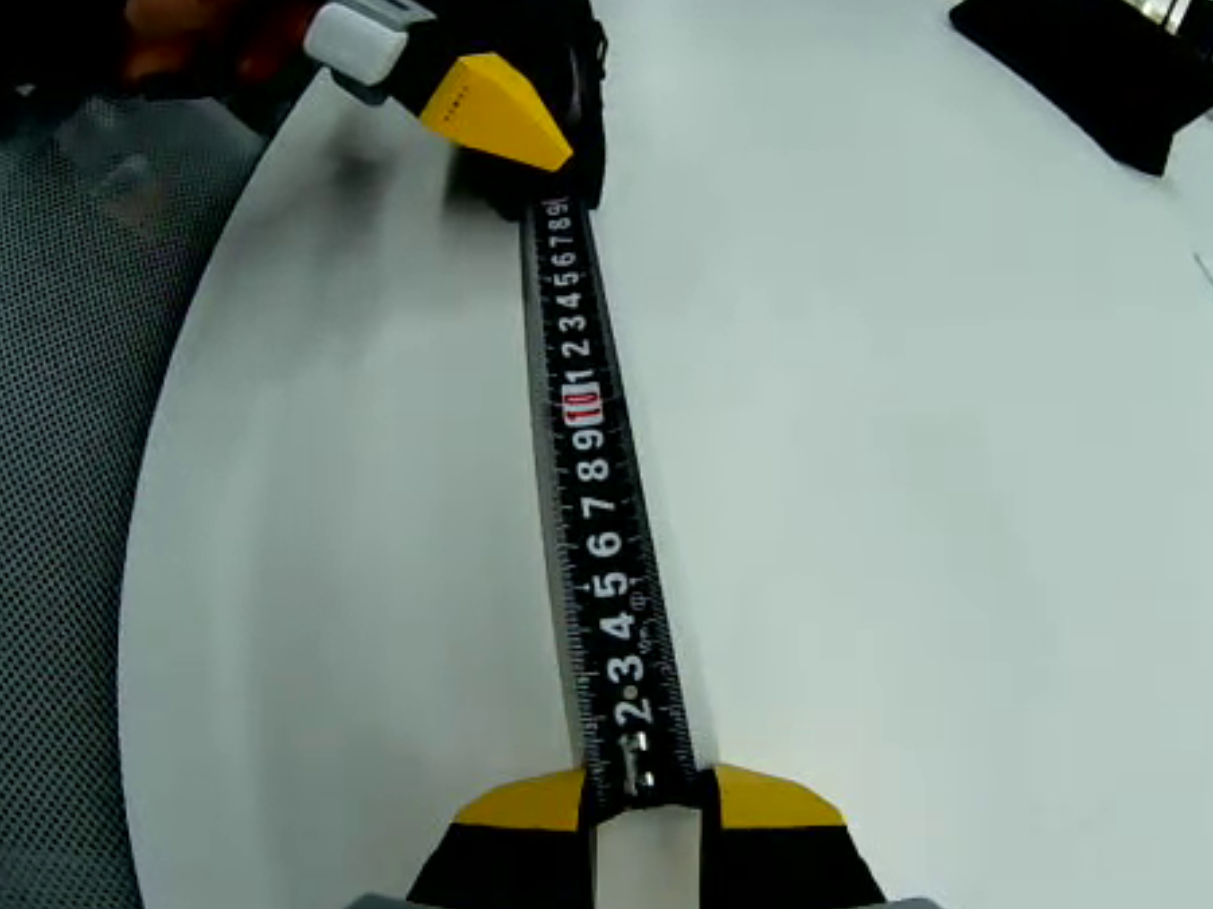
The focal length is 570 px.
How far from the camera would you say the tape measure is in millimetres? 119 mm
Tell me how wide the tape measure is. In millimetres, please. 22 mm
